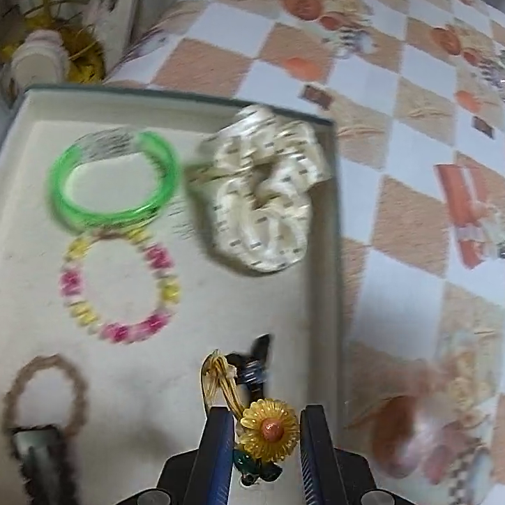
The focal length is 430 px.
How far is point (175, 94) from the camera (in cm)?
24.7
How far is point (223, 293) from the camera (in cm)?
24.7
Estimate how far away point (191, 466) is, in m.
0.094
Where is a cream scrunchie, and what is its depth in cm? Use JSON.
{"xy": [261, 223], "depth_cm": 24.1}
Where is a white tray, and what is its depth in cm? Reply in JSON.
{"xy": [9, 314], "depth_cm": 21.6}
